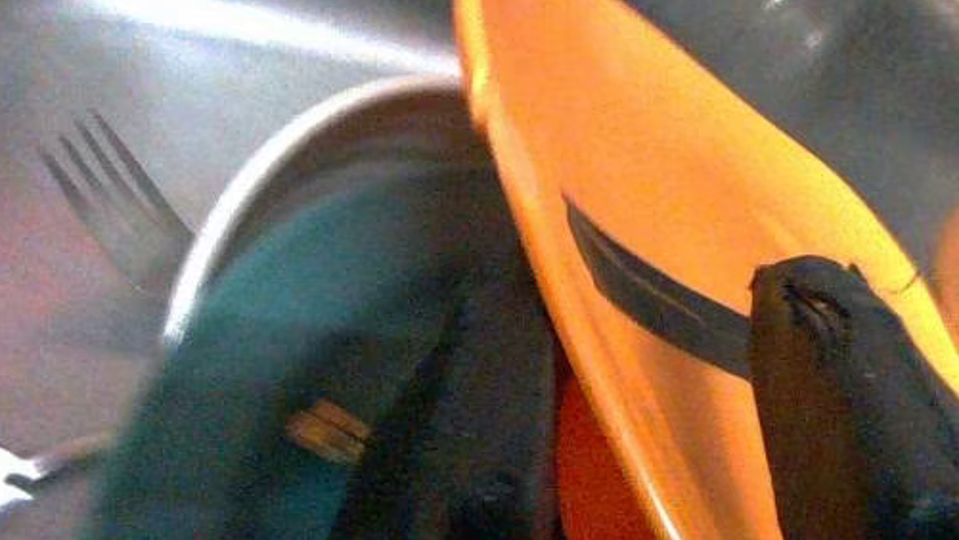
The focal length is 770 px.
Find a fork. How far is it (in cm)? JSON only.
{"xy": [113, 194], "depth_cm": 22.5}
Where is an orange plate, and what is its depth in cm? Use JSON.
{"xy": [682, 135], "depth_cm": 18.6}
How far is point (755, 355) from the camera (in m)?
0.10
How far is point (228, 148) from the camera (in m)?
0.25
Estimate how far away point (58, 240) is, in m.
0.21
